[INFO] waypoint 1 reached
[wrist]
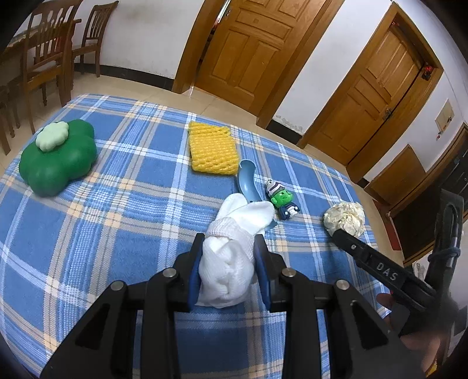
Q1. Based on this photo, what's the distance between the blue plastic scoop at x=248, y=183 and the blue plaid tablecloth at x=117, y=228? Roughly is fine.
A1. About 13 cm.

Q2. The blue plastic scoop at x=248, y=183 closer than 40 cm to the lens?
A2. yes

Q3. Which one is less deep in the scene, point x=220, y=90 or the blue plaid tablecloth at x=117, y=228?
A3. That would be the blue plaid tablecloth at x=117, y=228.

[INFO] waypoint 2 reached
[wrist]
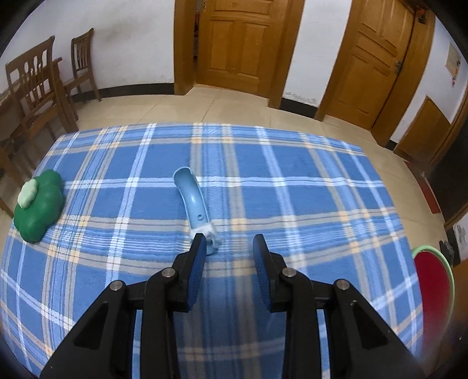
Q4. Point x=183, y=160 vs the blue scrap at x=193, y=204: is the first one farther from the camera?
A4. yes

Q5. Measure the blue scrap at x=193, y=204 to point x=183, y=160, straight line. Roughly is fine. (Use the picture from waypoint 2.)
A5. Looks like 6 cm.

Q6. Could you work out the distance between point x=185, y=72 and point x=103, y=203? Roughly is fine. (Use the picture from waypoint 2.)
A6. Just about 168 cm.

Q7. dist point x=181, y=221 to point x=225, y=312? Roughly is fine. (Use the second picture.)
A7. I'd say 8 cm.

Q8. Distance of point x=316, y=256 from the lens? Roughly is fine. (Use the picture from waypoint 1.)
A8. 17 cm from the camera.

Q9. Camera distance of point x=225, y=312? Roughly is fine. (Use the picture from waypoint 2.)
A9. Somewhere near 11 cm.

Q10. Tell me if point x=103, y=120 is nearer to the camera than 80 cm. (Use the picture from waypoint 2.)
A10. no

